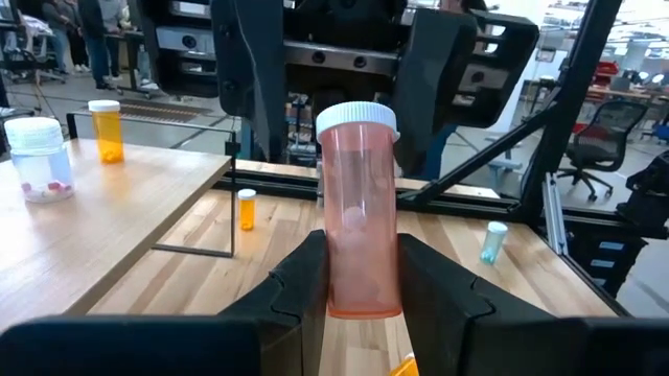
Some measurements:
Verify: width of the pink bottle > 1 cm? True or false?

True

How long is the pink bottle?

My estimate is 6.4 cm.

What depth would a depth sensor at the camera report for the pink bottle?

Looks like 10.4 cm.

